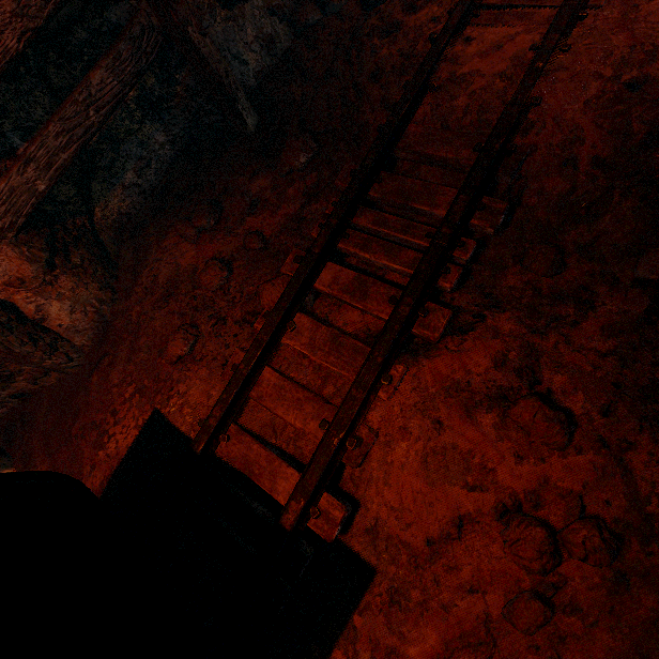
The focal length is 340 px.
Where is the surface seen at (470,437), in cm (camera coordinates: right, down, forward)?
(72, 55, 176)

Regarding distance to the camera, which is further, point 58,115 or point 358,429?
point 58,115

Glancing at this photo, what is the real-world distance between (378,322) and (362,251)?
0.48m

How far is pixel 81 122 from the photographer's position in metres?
2.40

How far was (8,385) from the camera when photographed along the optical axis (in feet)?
9.14

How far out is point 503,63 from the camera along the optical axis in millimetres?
2358

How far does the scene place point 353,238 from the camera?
231cm

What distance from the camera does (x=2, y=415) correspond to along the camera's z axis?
9.72 ft

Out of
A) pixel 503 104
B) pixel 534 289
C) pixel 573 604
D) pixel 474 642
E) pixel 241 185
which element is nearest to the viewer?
pixel 573 604

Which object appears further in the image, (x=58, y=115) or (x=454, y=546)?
(x=58, y=115)

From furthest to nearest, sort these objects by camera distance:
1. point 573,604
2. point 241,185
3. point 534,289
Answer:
point 241,185 > point 534,289 > point 573,604

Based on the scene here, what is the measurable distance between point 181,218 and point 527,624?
3.44 m

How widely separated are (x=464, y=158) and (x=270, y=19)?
8.81 feet

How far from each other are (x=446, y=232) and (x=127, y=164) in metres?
2.97

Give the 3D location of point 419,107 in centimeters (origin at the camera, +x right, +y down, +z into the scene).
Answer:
(66, -163, 250)

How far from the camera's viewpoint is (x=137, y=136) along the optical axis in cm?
313

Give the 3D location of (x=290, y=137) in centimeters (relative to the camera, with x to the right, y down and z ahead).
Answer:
(-33, -161, 285)

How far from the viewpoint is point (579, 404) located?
174 centimetres

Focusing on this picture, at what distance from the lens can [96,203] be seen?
9.98 ft

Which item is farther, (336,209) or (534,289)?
(336,209)

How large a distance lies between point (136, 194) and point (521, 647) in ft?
14.1

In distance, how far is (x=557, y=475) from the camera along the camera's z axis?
1668mm

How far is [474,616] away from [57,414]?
324 cm
